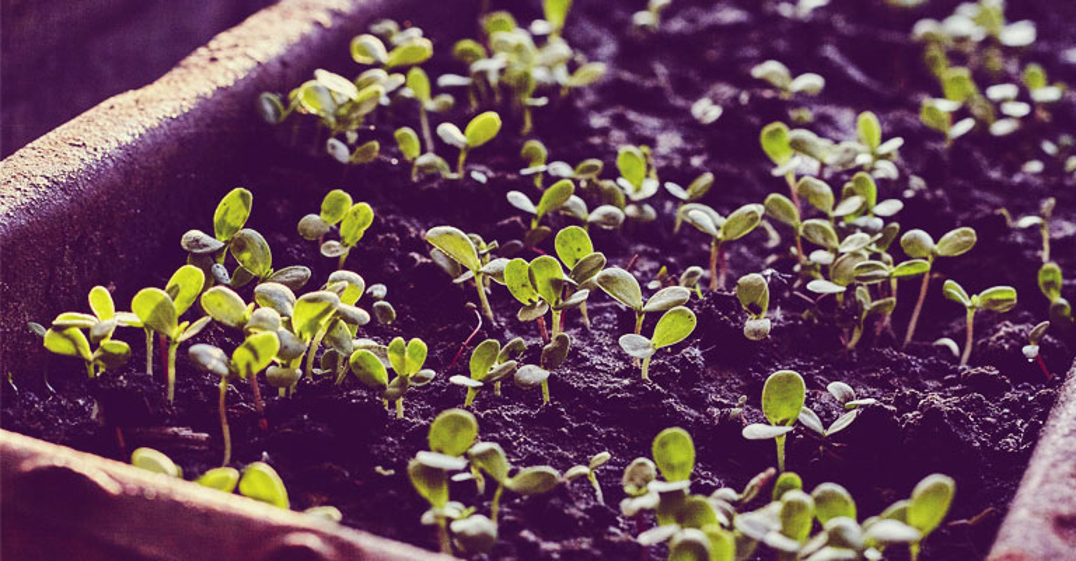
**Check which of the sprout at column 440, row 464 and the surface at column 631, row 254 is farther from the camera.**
Of the sprout at column 440, row 464 and the surface at column 631, row 254, the more remote from the camera is the surface at column 631, row 254.

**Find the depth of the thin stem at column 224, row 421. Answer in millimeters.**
The range from the camera to the thin stem at column 224, row 421 is 475 millimeters.

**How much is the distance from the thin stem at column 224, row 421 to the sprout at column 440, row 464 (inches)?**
The distance from the thin stem at column 224, row 421 to the sprout at column 440, row 464 is 3.0 inches.

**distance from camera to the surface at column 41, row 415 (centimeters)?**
Seen from the camera, the surface at column 41, row 415 lies at a depth of 48.8 centimeters.

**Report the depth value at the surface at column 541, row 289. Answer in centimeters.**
The camera sees the surface at column 541, row 289 at a depth of 50.9 centimeters.

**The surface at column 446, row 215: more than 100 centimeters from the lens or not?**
nope

